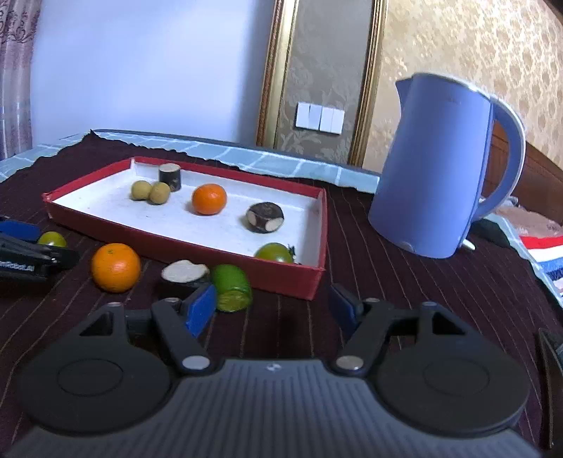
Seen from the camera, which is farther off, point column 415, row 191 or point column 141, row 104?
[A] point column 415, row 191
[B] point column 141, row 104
[B]
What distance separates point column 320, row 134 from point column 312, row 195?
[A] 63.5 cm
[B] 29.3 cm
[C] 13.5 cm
[A]
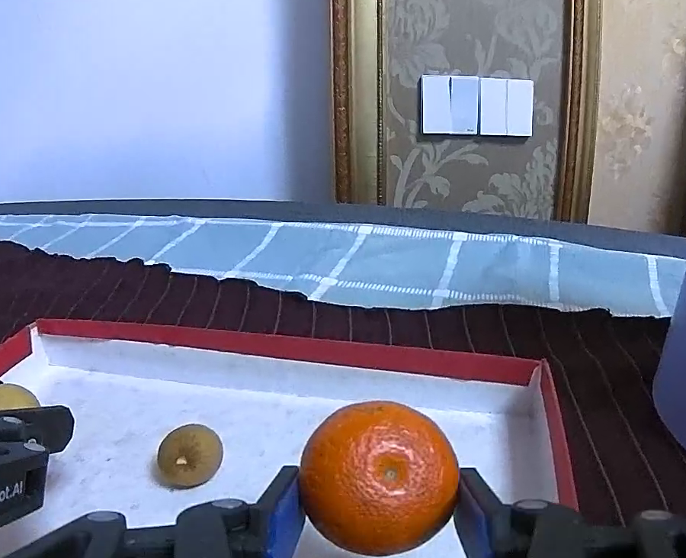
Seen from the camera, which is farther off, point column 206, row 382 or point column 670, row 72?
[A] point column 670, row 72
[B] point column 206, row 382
[A]
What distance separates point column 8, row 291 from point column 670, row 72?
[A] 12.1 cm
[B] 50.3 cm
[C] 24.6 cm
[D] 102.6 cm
[D]
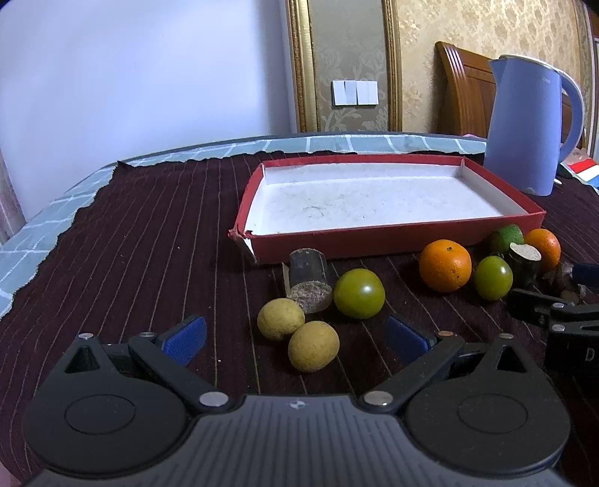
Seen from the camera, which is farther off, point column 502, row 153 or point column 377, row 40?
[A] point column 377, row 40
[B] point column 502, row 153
[A]
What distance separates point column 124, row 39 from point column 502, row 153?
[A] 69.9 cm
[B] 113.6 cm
[B]
